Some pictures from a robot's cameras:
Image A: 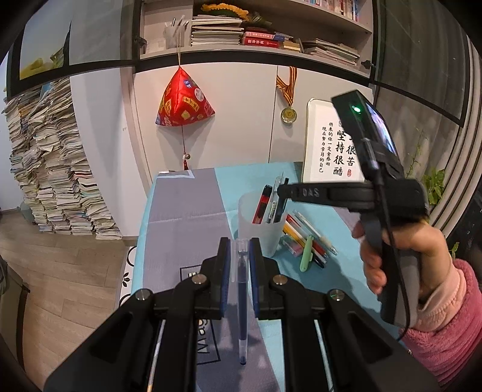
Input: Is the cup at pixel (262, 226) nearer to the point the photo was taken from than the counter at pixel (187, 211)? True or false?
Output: true
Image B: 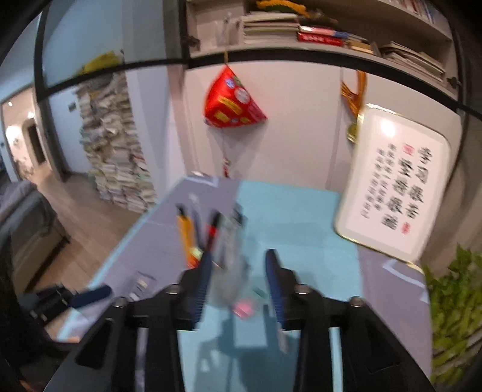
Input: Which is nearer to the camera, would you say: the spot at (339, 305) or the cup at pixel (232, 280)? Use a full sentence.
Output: Comparing the spot at (339, 305) and the cup at pixel (232, 280), the smaller distance from the camera belongs to the spot at (339, 305).
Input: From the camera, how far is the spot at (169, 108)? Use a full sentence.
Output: In camera coordinates, the spot at (169, 108) has a depth of 56.2 cm.
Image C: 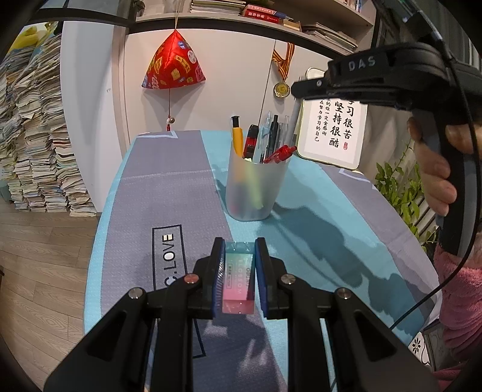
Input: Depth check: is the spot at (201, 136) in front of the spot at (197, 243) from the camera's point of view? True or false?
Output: false
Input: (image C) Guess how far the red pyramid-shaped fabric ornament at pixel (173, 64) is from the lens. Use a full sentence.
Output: The scene depth at the red pyramid-shaped fabric ornament at pixel (173, 64) is 36.2 cm.
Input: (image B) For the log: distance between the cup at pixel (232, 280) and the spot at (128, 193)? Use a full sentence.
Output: Measured point to point, the cup at pixel (232, 280) and the spot at (128, 193) are 124.1 cm apart.
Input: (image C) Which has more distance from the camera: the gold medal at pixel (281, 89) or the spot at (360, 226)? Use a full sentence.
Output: Between the spot at (360, 226) and the gold medal at pixel (281, 89), the more distant from the lens is the gold medal at pixel (281, 89).
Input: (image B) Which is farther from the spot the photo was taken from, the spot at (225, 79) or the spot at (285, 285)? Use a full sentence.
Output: For the spot at (225, 79) versus the spot at (285, 285), the deeper object is the spot at (225, 79).
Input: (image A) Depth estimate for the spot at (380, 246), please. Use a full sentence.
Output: The spot at (380, 246) sits 12.1 cm from the camera.
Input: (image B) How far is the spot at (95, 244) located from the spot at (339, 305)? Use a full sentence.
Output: Measured point to point, the spot at (95, 244) and the spot at (339, 305) are 142.7 cm apart.
